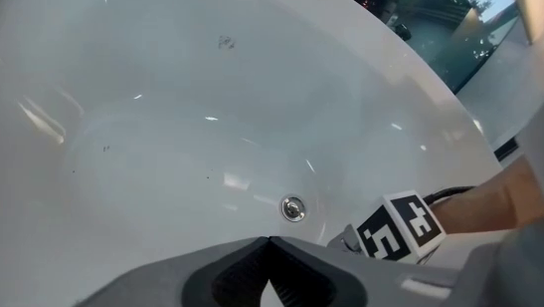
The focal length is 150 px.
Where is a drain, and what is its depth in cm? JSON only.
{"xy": [293, 207], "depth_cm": 41.5}
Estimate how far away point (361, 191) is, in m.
0.385
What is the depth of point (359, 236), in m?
0.147
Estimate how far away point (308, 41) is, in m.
0.264
